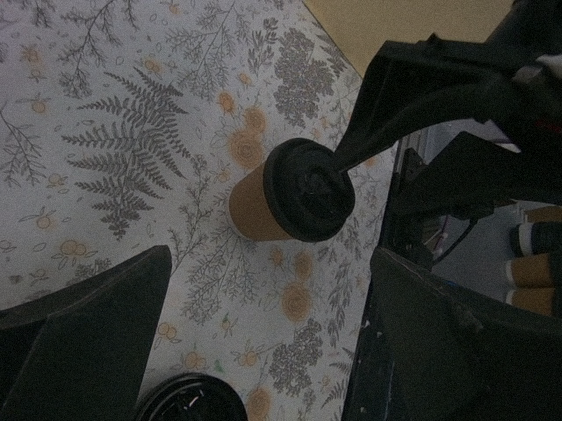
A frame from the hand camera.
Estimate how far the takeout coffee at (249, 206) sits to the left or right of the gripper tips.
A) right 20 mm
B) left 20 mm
B
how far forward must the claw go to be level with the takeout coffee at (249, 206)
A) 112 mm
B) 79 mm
A
